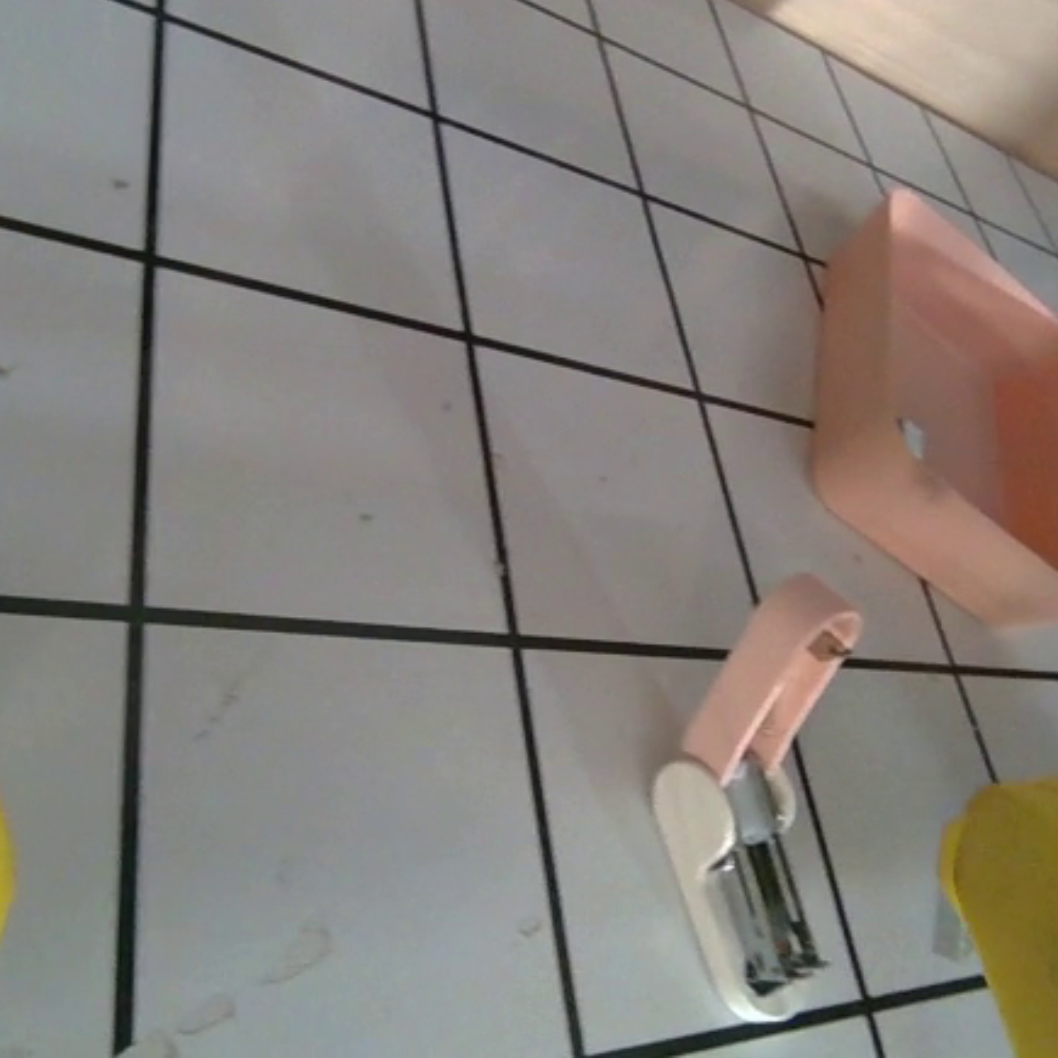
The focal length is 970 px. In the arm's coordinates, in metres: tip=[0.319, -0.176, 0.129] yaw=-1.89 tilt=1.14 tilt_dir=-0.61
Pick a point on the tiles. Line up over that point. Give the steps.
Tiles: at (307, 451)
Spot straight below the gripper: (141, 969)
Offset right in the picture ≈ 0.019 m
Offset up in the picture ≈ 0.123 m
Picture right, in the arm's axes = (cos(yaw), sin(yaw)) = (cos(-1.89), sin(-1.89)) = (-0.314, -0.949)
Picture up, in the arm's axes = (-sin(yaw), cos(yaw)) = (0.949, -0.314)
Move = offset right × picture right + offset up × picture up = 0.019 × (-0.314, -0.949) + 0.123 × (0.949, -0.314) = (0.111, -0.057) m
Goal = tip + move = (0.319, -0.176) + (0.111, -0.057) = (0.430, -0.233) m
Length of the move = √(0.111² + (-0.057)²) = 0.125 m
Lined up before moving (within 0.02 m)? 0.125 ≥ 0.02, so no
